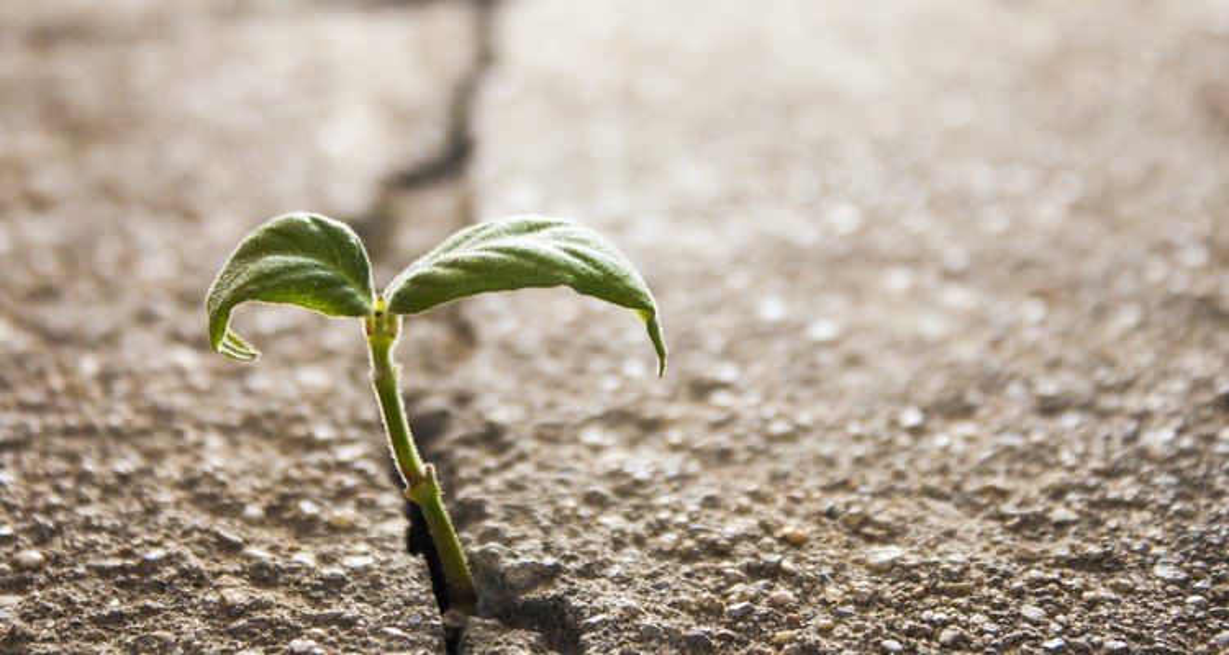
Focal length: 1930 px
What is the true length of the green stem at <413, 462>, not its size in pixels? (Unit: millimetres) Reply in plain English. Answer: The overall length of the green stem at <413, 462> works out to 46 millimetres.
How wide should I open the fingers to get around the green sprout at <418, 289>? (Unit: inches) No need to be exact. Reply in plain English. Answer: The width of the green sprout at <418, 289> is 2 inches.
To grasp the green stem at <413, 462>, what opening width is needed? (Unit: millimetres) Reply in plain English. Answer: In reality, the green stem at <413, 462> is 4 millimetres wide.
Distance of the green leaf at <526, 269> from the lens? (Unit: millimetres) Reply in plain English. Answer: Measured from the camera, the green leaf at <526, 269> is 245 millimetres away.
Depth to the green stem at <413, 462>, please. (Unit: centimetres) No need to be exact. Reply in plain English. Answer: The range from the camera to the green stem at <413, 462> is 27 centimetres.
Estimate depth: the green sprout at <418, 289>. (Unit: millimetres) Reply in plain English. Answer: The green sprout at <418, 289> appears at a camera distance of 246 millimetres.
